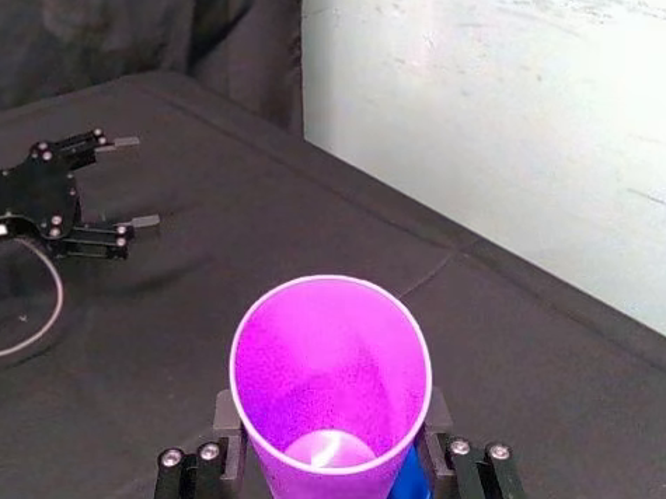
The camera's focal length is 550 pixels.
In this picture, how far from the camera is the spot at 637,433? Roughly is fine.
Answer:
~36 cm
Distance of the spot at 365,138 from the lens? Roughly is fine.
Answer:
~100 cm
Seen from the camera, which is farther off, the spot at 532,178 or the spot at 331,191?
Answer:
the spot at 532,178
